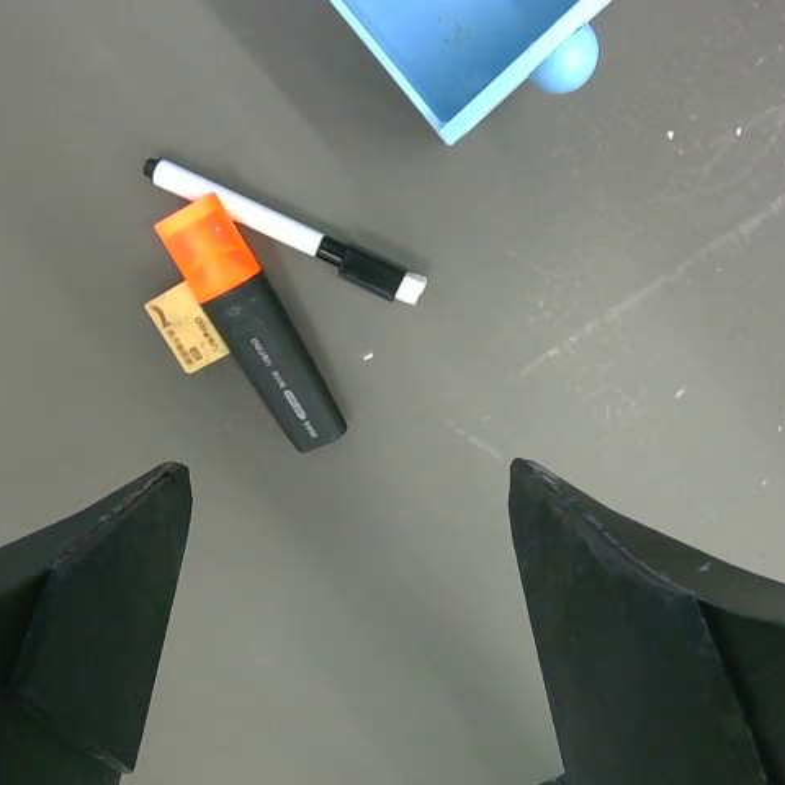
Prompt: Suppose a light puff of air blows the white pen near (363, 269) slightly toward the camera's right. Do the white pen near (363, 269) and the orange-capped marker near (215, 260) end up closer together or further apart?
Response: further apart

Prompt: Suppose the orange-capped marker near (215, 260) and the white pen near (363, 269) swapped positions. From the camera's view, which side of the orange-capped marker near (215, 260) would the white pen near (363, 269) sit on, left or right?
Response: left

